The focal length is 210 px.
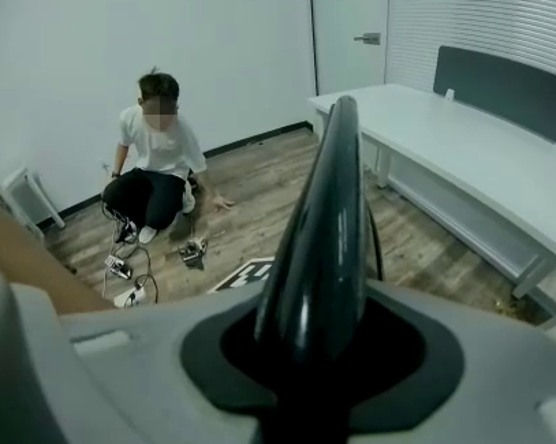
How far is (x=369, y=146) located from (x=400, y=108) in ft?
2.711

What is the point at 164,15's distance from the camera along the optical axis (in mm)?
1113

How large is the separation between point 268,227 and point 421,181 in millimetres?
1052

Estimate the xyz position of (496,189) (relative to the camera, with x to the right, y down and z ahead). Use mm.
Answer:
(466, -46, 286)

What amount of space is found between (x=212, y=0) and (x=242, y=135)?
51.80 inches

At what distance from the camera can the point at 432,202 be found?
1083 millimetres

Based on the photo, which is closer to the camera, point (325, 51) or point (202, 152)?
point (325, 51)

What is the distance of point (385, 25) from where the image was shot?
0.713 m

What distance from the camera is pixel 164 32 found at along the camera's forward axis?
3.965 ft

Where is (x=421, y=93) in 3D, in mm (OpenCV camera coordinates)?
(692, -619, 715)

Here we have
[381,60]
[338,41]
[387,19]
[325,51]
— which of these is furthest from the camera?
[325,51]

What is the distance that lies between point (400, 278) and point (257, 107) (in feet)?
6.383

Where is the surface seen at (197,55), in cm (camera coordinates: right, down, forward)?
(-78.1, -136.6, 141.5)

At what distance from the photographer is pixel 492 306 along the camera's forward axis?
675 mm

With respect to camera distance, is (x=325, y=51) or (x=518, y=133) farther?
(x=325, y=51)

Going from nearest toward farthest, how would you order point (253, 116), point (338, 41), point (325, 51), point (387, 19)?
point (387, 19) < point (338, 41) < point (325, 51) < point (253, 116)

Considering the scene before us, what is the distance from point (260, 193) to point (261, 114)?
3.125ft

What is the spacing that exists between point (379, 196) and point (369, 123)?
89.2cm

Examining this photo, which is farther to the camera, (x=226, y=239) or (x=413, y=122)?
(x=226, y=239)

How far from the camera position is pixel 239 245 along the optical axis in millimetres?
1328

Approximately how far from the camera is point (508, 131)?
0.389m

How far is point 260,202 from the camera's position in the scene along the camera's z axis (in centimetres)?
154.8

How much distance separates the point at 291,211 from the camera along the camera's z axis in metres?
1.433
